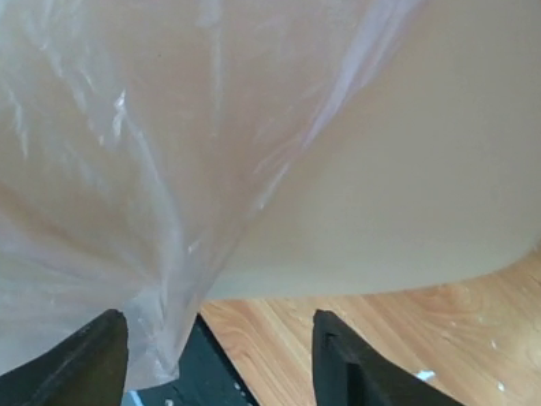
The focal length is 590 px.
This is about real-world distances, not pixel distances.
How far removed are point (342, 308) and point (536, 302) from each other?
0.13 m

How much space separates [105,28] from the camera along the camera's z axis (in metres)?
0.14

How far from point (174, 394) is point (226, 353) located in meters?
0.08

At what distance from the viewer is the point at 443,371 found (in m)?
0.32

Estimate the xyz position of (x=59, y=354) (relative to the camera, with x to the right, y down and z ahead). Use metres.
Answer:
(-0.039, 0.028, 0.106)

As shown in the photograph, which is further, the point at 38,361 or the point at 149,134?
the point at 149,134

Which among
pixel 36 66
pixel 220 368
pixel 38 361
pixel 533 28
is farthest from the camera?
pixel 220 368

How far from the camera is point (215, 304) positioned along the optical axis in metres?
0.49

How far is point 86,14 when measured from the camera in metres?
0.14

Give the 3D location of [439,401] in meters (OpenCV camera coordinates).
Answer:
(0.026, 0.030, 0.089)

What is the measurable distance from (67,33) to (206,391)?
1.284ft

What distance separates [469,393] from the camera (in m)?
0.31

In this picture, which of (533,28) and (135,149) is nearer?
(135,149)

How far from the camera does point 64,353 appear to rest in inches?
4.23

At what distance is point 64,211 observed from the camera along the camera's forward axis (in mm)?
155

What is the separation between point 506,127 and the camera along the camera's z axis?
0.890ft

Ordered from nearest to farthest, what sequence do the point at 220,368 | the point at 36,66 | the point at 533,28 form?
the point at 36,66, the point at 533,28, the point at 220,368

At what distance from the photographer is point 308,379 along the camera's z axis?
15.58 inches

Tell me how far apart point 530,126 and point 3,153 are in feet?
0.75

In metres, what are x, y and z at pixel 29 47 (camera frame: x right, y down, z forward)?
(-0.057, -0.037, 0.139)

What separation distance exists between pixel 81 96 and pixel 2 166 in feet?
0.09

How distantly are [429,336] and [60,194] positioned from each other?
0.789 feet

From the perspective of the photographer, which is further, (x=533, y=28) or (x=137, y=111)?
(x=533, y=28)
